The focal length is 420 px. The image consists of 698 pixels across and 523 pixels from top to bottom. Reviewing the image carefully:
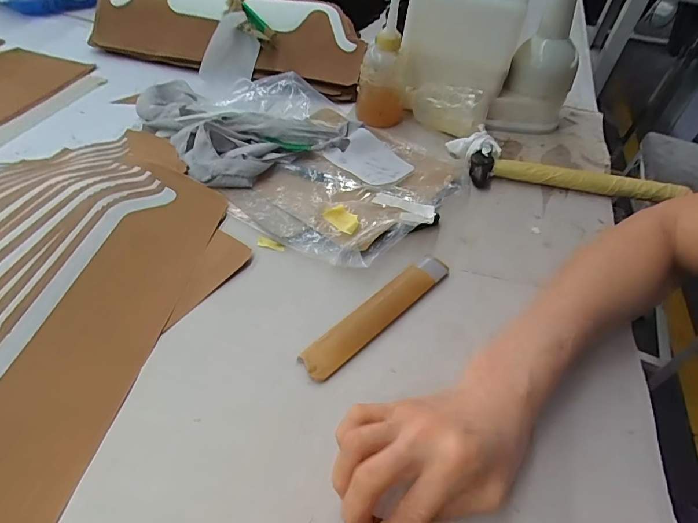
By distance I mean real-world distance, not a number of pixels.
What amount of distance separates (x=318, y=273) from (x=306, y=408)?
131 mm

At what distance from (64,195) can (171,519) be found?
32.2 centimetres

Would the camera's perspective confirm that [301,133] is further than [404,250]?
Yes

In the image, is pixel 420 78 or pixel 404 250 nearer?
pixel 404 250

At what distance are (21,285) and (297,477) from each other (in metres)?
0.271

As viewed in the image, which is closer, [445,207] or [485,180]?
[445,207]

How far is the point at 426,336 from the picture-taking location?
35.9 cm

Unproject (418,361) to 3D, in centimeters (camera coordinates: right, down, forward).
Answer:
(5.7, 8.2, 34.3)

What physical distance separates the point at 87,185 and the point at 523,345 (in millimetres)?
435

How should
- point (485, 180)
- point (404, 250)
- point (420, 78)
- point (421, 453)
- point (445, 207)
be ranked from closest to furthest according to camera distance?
point (421, 453) → point (404, 250) → point (445, 207) → point (485, 180) → point (420, 78)

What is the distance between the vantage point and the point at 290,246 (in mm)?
415

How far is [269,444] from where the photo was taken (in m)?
0.287

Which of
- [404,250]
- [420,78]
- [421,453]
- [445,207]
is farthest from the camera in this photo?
[420,78]

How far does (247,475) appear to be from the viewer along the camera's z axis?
275 mm

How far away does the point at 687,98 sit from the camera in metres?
1.409

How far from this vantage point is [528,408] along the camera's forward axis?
27.6 cm

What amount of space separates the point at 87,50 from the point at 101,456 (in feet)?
2.221

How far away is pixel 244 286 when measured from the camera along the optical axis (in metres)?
0.383

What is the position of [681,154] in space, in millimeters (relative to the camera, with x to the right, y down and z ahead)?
(822, -264, 1029)

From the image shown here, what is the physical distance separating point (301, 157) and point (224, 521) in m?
0.386

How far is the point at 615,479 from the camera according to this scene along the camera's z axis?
11.29 inches

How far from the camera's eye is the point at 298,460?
0.279 meters

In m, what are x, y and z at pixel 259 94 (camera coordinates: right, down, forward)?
(-0.125, -0.231, 0.576)
